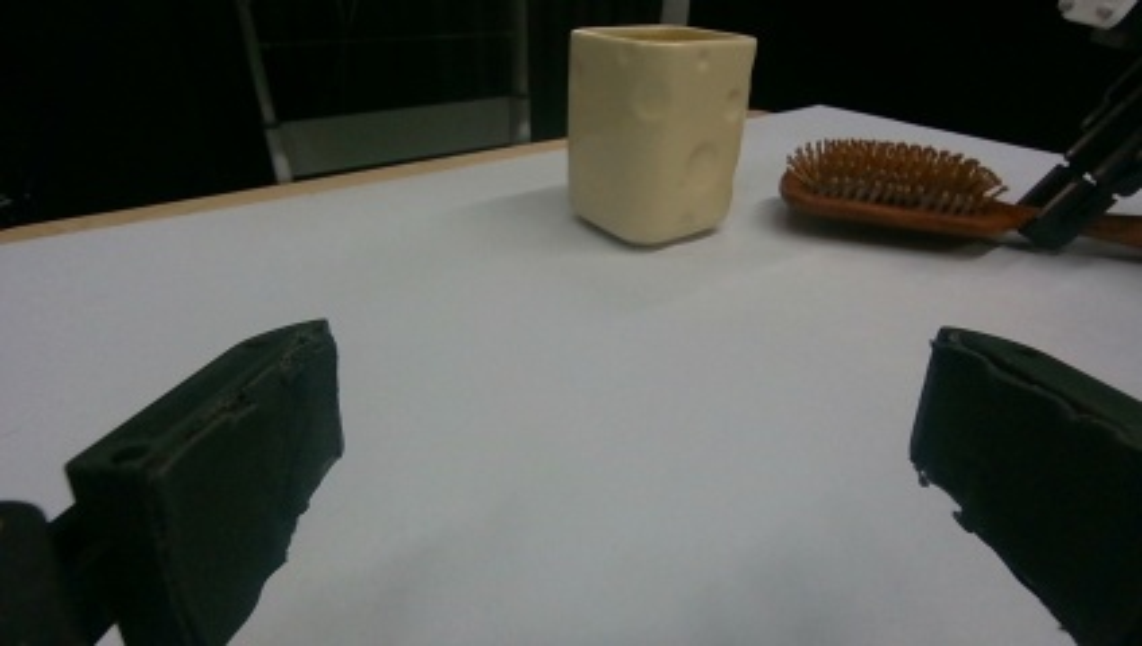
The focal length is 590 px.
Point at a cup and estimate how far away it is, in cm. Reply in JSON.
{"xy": [661, 74], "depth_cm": 28.9}
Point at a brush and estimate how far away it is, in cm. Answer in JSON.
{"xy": [892, 184], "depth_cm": 35.8}
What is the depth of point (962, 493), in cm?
8.3
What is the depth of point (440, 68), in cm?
176.7
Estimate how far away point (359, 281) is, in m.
0.306
